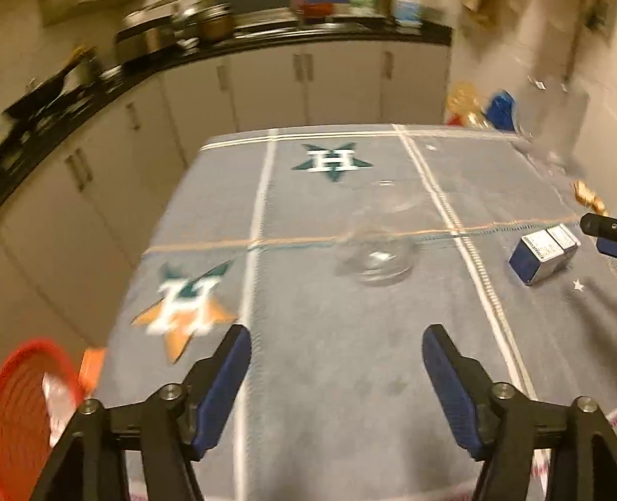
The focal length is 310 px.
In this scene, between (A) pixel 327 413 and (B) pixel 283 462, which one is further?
(A) pixel 327 413

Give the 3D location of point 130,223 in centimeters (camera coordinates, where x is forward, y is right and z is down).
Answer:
(111.2, -73.9, -11.0)

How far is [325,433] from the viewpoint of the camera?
0.177 metres

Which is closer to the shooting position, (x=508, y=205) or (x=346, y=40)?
(x=508, y=205)

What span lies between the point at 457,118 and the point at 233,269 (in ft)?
2.720

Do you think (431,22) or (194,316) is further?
(431,22)

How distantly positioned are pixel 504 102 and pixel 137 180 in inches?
55.35

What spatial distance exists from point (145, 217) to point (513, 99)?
149.0cm

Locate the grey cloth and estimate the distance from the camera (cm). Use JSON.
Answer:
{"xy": [340, 416], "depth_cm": 18.4}

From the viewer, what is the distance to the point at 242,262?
0.291 metres

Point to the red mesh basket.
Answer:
(26,421)

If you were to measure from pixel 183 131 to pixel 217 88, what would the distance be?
1.049ft

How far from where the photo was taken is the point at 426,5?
120.2 centimetres

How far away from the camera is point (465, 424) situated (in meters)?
0.060

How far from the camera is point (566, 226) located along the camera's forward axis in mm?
286

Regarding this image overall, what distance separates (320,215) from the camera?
0.330m

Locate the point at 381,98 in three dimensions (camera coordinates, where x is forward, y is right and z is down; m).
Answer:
(1.333, 0.343, -0.743)

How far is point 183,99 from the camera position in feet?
4.390

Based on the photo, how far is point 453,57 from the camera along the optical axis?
109.6 cm
